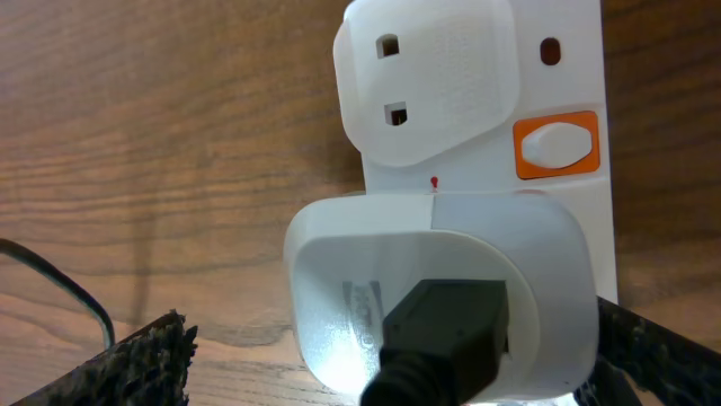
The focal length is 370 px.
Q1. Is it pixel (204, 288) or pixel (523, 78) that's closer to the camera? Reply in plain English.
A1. Pixel (523, 78), I think.

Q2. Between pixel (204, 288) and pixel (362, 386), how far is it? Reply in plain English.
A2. Looks like 11.3 cm.

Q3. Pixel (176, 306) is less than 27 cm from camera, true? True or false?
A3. true

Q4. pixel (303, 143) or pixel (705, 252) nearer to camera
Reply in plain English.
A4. Pixel (705, 252) is in front.

